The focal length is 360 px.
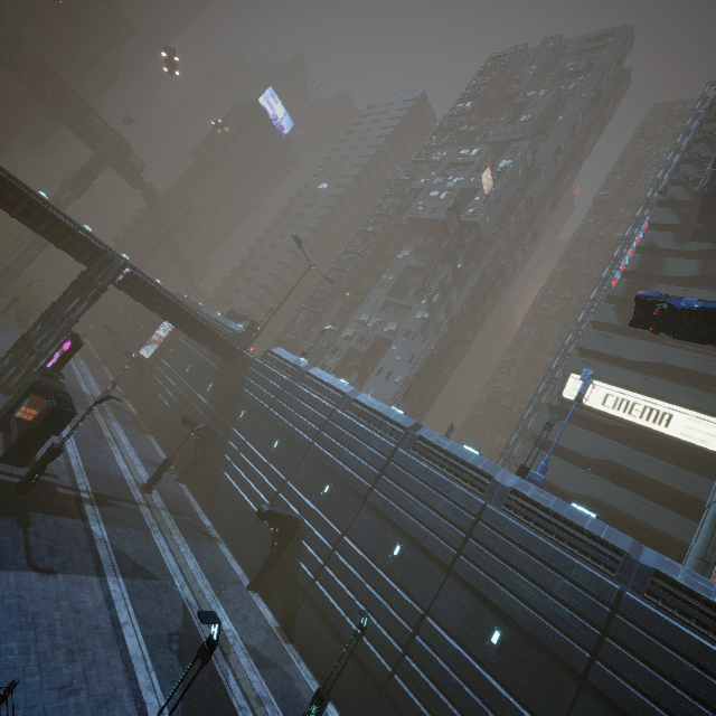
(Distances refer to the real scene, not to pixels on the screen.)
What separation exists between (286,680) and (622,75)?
89.7 meters

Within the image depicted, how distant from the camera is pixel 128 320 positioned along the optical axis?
54844 millimetres

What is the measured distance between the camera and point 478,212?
46.5m

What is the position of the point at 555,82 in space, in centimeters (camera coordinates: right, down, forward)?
(3178, -4439, 5762)

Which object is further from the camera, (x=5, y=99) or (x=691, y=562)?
(x=5, y=99)

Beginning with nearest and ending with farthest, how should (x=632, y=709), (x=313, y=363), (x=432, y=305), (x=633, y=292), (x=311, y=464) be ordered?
(x=632, y=709)
(x=311, y=464)
(x=633, y=292)
(x=432, y=305)
(x=313, y=363)

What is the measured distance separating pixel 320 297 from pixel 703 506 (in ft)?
150

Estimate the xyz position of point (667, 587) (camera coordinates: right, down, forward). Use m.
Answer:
(12.19, 9.06, 14.11)

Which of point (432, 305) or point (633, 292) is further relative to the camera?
point (432, 305)

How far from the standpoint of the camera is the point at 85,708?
10469mm

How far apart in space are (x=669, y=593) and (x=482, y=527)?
23.6 feet

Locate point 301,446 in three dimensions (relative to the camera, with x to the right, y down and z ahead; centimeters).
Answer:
(-410, 645, 2595)

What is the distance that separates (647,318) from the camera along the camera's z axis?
1588cm

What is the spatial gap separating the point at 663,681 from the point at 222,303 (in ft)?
247

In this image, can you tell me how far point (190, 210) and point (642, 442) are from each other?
76932mm

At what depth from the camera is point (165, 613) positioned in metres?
15.7

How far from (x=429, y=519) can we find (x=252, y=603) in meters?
11.3

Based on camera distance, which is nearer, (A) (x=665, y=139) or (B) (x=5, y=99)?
(B) (x=5, y=99)

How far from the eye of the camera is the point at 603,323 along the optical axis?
1260 inches

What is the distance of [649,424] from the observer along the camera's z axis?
26188 mm

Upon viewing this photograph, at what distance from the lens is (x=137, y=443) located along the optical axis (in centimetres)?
3141

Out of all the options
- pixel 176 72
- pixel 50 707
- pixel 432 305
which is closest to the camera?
pixel 50 707

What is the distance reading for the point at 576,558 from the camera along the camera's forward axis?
15.8 meters
